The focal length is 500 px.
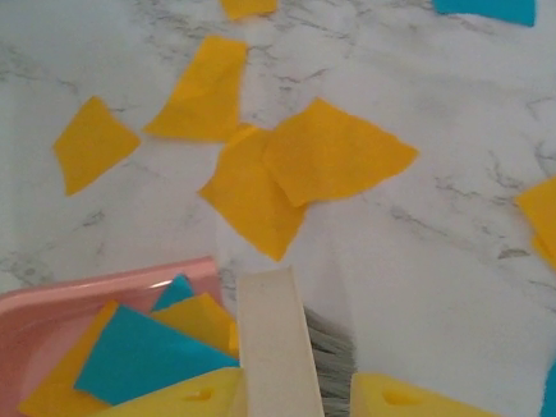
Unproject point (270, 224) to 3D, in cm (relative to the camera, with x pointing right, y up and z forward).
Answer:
(-0.4, -0.8, 26.9)

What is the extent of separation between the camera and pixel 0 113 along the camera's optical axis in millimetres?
328

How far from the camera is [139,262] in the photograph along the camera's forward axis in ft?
0.901

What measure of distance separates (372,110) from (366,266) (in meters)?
0.091

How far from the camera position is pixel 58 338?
0.844ft

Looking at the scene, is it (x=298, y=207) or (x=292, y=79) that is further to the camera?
(x=292, y=79)

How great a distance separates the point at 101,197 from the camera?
29.3cm

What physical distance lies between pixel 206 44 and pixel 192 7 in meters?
0.034

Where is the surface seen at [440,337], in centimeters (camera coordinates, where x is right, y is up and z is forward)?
(7.7, -6.1, 23.5)

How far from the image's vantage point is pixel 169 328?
24.7 centimetres

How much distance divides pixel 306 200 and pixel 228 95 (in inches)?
3.34

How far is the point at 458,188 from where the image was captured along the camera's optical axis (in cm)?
25.9

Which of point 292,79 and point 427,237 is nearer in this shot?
point 427,237

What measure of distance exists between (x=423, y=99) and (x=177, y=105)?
14.6 centimetres

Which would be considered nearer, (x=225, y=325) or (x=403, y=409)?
(x=403, y=409)

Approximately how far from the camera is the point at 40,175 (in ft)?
1.002

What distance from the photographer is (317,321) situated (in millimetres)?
246
